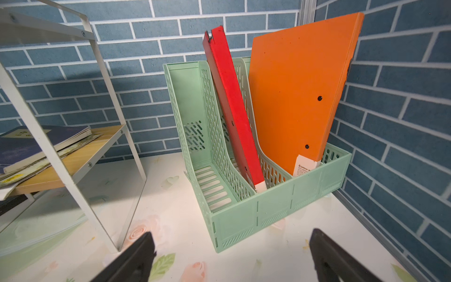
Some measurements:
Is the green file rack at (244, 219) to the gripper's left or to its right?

right

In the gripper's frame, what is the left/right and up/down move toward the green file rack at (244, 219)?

2.7 cm to the right, 13.6 cm down

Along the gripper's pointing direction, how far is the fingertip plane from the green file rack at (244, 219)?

around 12.7 cm

